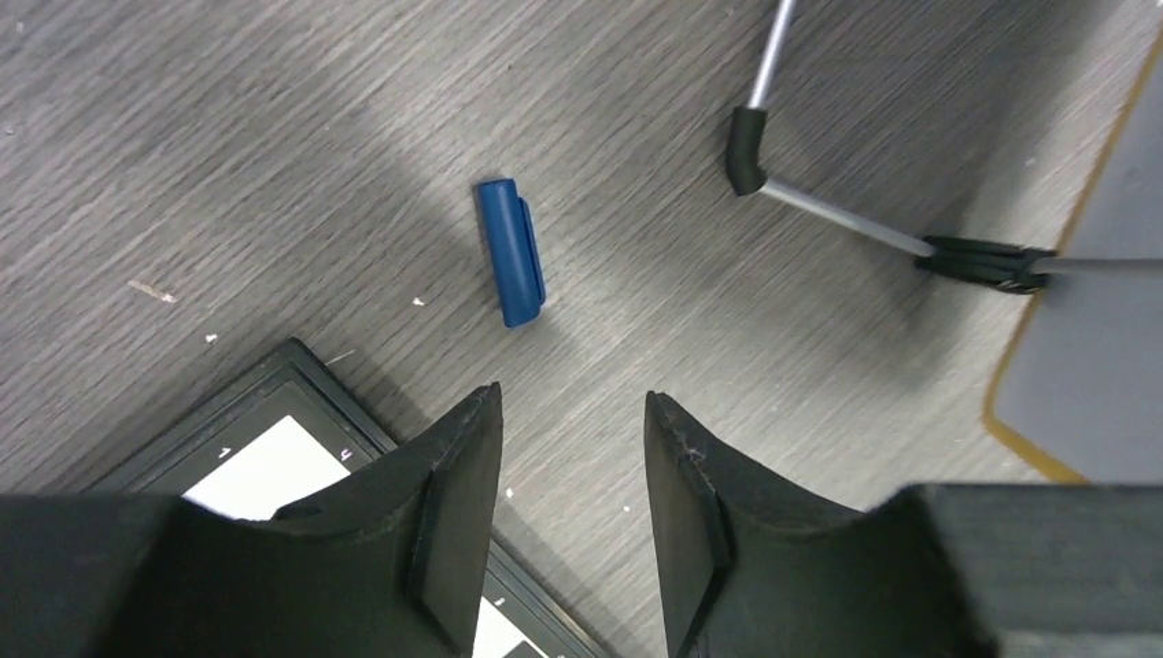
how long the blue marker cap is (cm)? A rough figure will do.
close to 4cm
